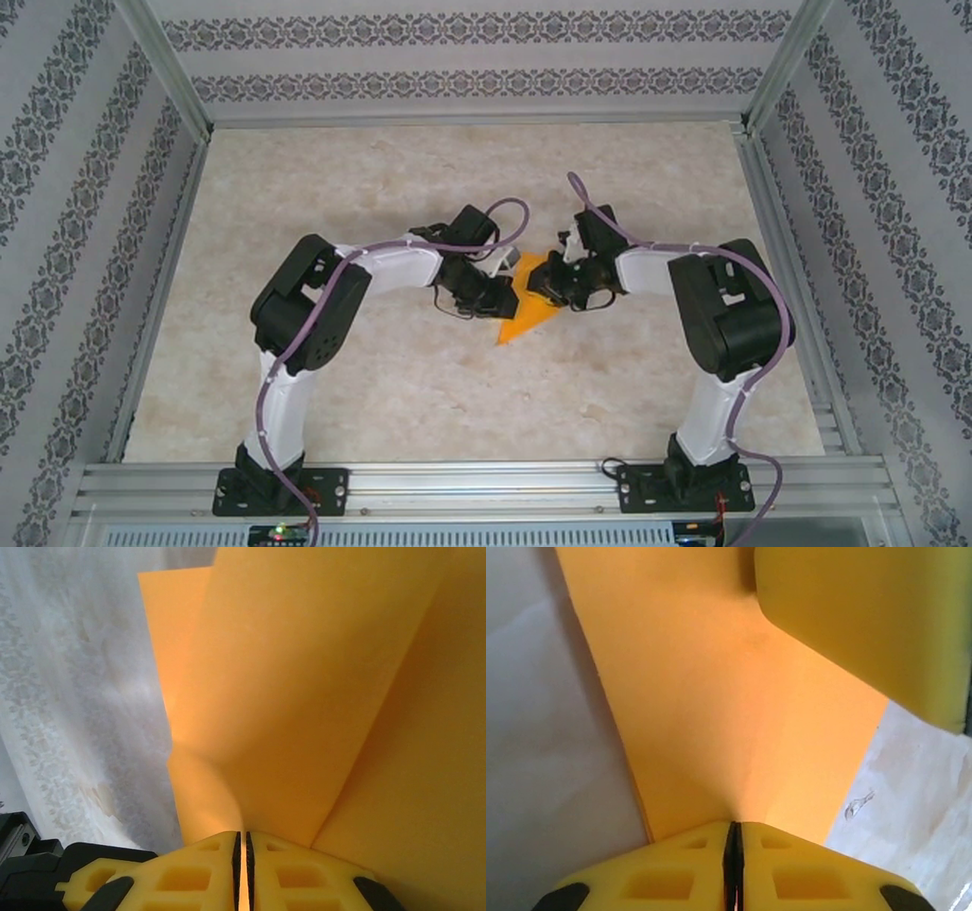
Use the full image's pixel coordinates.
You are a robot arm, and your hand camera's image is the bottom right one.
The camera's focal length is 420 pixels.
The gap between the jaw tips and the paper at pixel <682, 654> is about 4.6cm.
